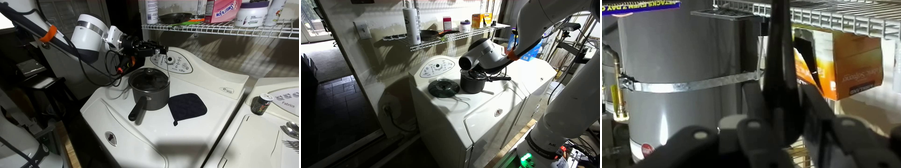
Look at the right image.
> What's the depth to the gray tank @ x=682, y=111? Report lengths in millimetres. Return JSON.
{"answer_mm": 1400}
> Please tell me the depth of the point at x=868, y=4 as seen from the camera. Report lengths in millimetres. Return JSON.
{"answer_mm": 866}
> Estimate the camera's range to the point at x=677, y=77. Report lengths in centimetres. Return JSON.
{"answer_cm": 136.1}
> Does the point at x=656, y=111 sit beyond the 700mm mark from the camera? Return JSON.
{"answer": true}
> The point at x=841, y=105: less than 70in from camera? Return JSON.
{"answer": true}
